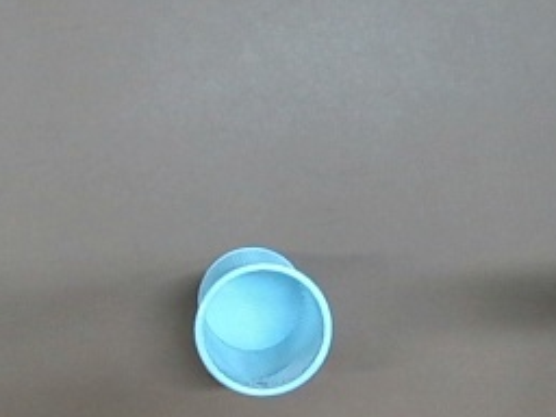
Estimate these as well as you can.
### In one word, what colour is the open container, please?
Blue

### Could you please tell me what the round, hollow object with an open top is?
It looks like a cup.

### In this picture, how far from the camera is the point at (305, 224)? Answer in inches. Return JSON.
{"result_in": 25.3}

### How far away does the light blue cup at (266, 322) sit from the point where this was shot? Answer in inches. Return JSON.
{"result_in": 25.1}

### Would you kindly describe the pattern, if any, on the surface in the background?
Plain, with no clear pattern

